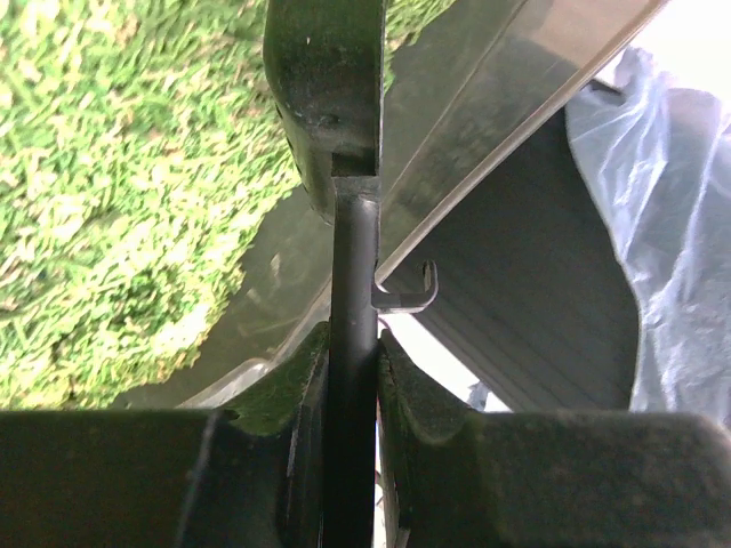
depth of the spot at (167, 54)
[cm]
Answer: About 12.9 cm.
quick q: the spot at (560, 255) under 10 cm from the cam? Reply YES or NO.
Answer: NO
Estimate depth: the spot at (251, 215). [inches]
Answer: It's about 8.5 in away.
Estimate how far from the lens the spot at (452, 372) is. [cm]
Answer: It's roughly 36.1 cm from the lens.
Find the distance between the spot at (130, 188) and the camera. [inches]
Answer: Looks like 6.0 in.
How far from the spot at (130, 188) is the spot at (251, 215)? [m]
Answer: My estimate is 0.069 m.
